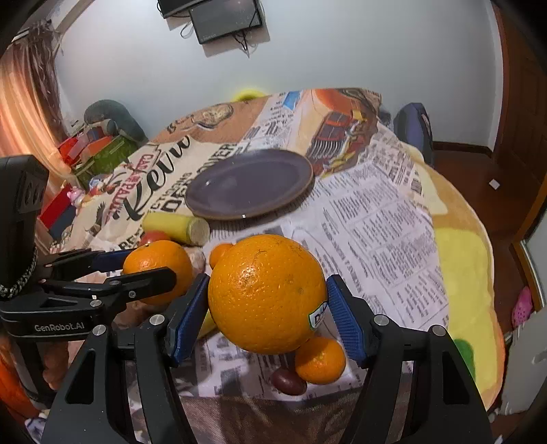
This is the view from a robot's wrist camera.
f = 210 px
From this vantage point, how far off is pixel (188, 79)? 1090 millimetres from the camera.
distance from camera to the bench located at (376, 219)? 221 millimetres or so.
Tell me how far it is between the sticker located at (318, 315) and the dark plum located at (288, 382). Around 78 millimetres.
Find the distance between pixel (238, 116) and the camera. Close to 542 millimetres.
